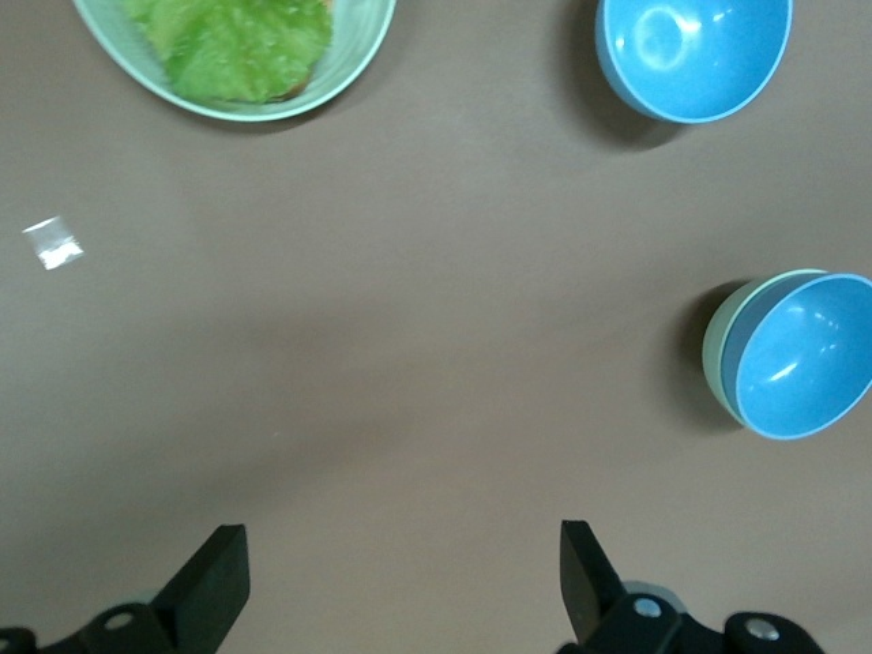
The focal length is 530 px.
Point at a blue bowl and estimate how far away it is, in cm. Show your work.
Position in the image: (683, 60)
Edges: (600, 61), (778, 61)
Apparent size = 778 - 600 = 178 px
Physical size ≈ 12.0 cm
Depth = focal length × physical size / apparent size = 530 × 12.0 / 178 = 35.7 cm
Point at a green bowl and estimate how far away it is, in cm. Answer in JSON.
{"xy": [361, 21], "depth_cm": 35.0}
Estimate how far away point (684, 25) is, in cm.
38.8
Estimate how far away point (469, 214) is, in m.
0.401
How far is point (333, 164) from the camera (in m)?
0.378
